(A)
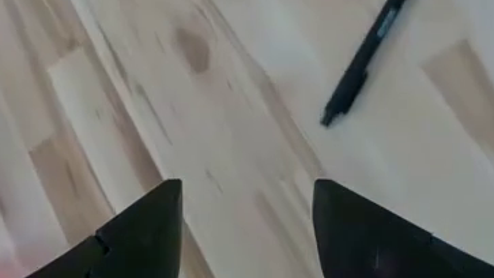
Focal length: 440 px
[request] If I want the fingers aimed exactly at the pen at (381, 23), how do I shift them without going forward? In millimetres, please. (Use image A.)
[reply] right by 93 mm / up by 21 mm
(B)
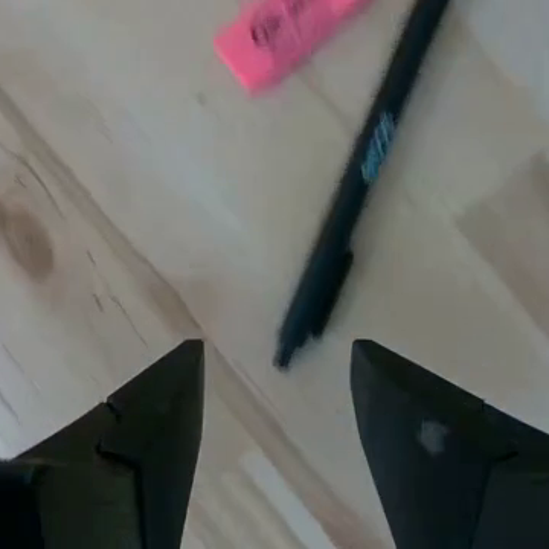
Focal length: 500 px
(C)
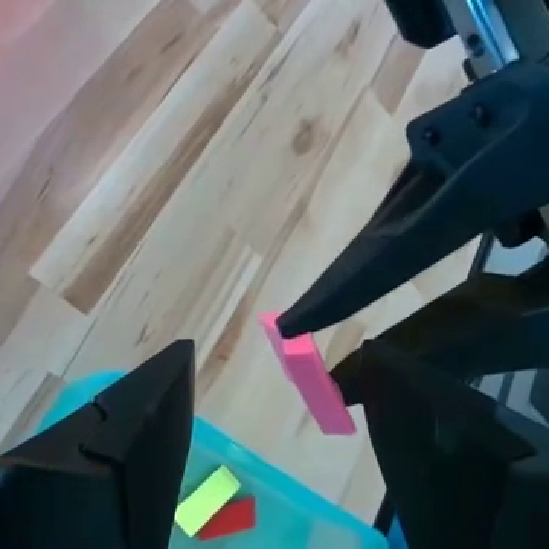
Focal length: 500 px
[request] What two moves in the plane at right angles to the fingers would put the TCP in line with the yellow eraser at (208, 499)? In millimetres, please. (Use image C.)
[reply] left by 34 mm / down by 203 mm
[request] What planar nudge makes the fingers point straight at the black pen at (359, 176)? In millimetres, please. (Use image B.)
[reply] right by 25 mm / up by 34 mm
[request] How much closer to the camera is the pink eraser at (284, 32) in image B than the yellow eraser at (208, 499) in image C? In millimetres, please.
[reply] 183 mm
